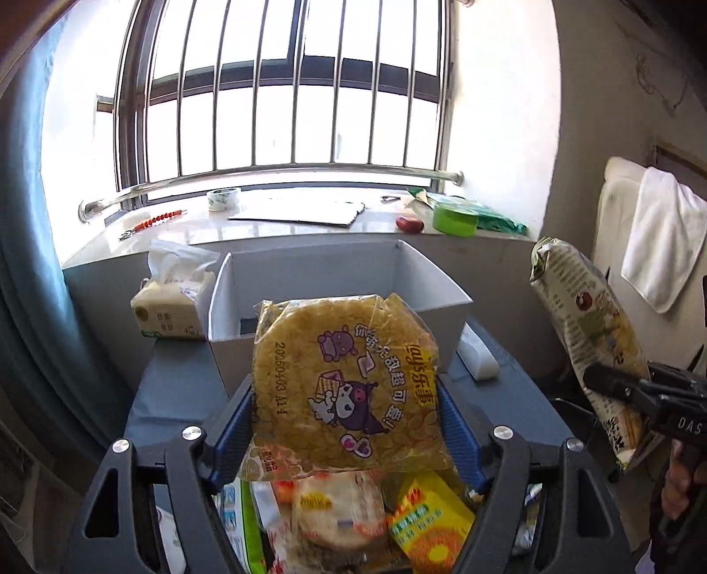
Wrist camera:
nearest to cam (the purple cartoon @ <358, 405>|the spot at <266, 288>) - the purple cartoon @ <358, 405>
Euclidean the open grey box @ <424, 282>–the tissue pack @ <172, 304> - 378 millimeters
the blue-grey table @ <177, 398> to the purple cartoon @ <358, 405> dist - 303 millimeters
